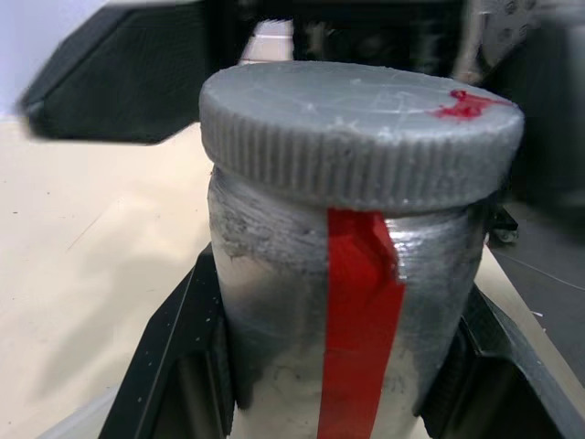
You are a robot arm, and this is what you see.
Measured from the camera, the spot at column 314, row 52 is 10.3 cm away.
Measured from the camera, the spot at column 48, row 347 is 24.5 cm away.
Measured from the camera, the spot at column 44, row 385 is 22.1 cm away.
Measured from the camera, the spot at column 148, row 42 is 6.4 cm away.
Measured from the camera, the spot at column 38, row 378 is 22.5 cm away.
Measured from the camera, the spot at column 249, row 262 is 5.6 cm away.
